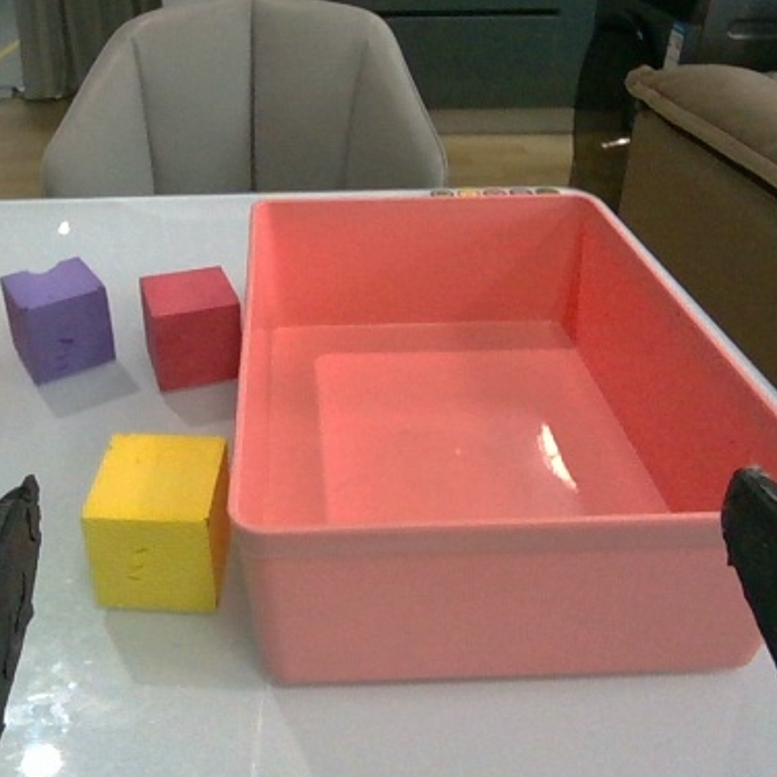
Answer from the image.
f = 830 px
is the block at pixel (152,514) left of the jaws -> Yes.
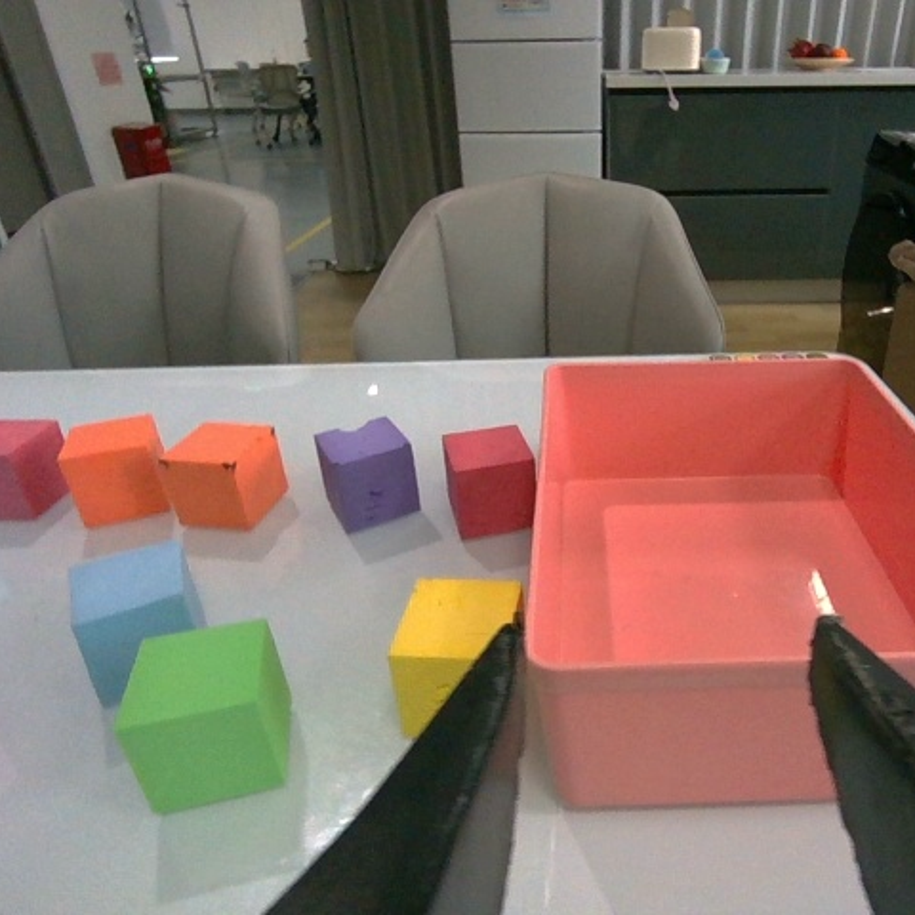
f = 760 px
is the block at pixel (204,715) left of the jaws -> Yes.
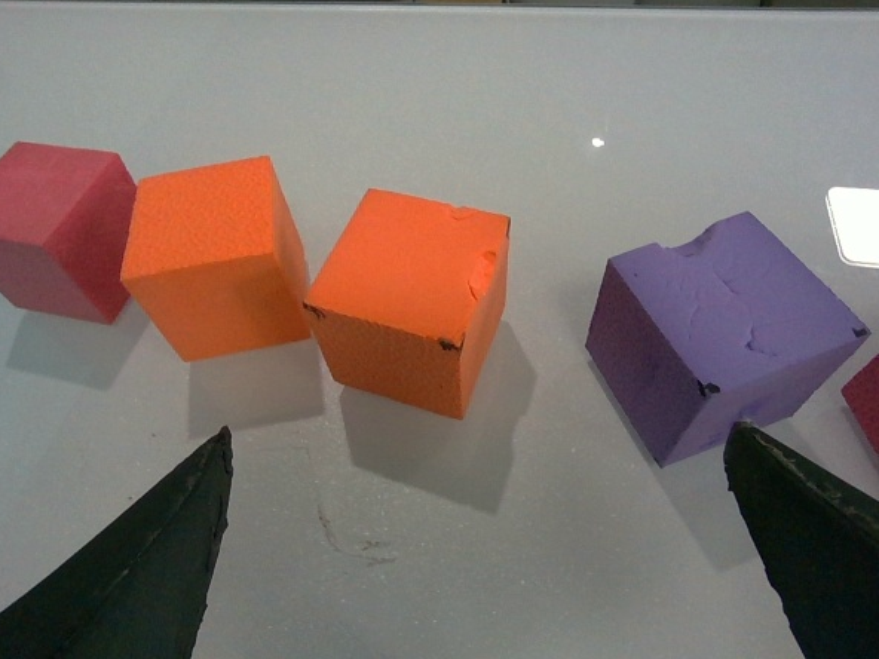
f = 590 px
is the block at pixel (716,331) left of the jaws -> No.
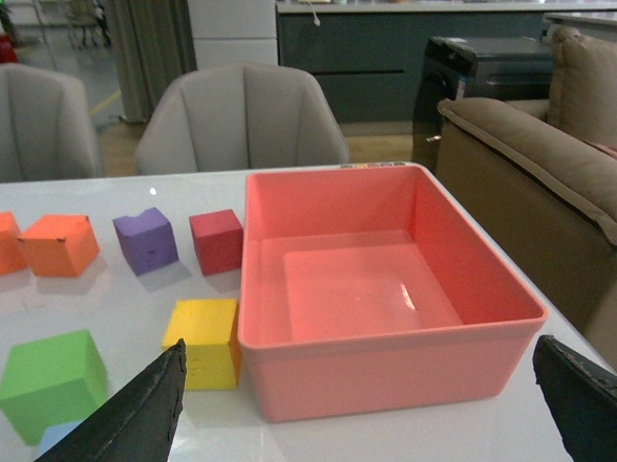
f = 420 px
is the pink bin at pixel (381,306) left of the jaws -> No.
